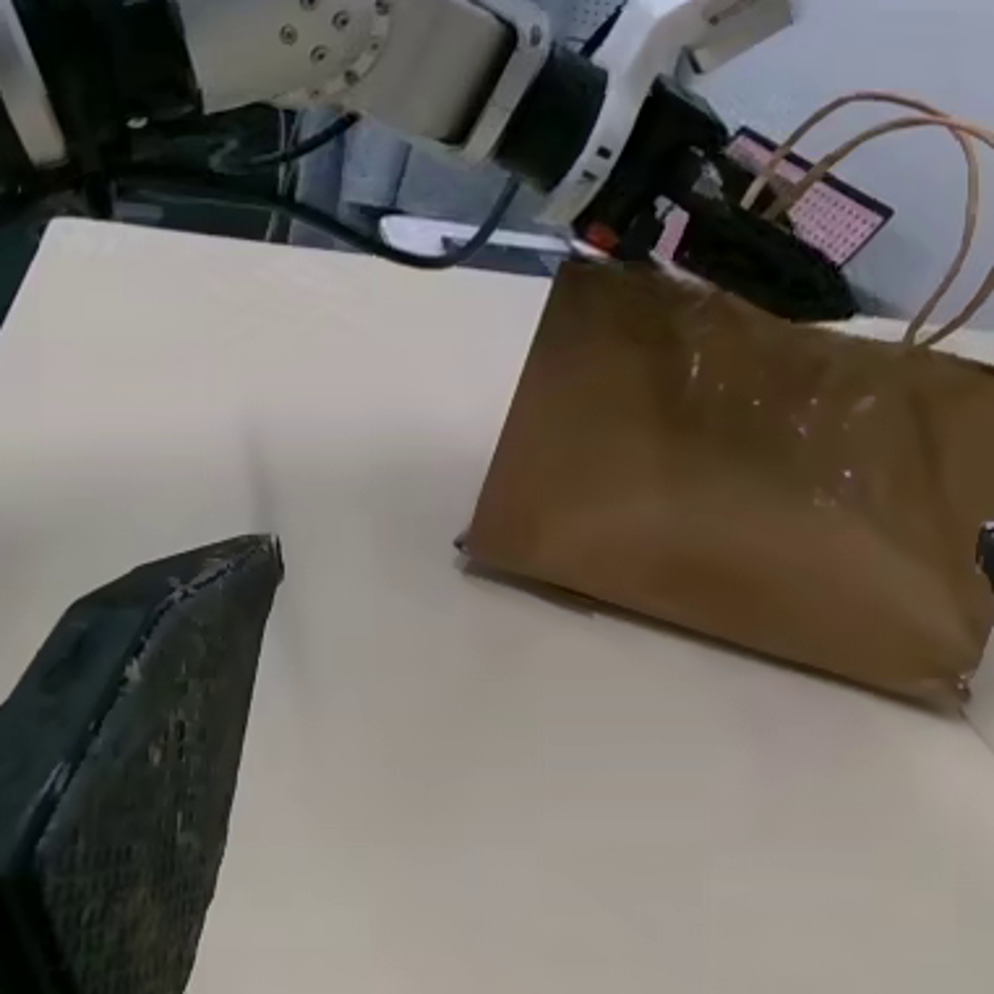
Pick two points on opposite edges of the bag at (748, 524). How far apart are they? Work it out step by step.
True size ≈ 12.1 cm
Edges: (714, 635), (811, 327)
Size in pixels = √((811 - 714)² + (635 - 327)²) = 323 px
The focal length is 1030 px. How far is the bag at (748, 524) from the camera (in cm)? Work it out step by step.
Distance = focal length · true size / size in pixels = 1030 · 12.1 / 323 = 38.6 cm
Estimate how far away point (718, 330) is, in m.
0.383
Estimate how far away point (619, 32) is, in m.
0.331
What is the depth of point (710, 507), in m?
0.385
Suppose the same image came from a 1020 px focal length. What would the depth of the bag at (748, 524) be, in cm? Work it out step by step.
Distance = focal length · true size / size in pixels = 1020 · 12.1 / 323 = 38.2 cm
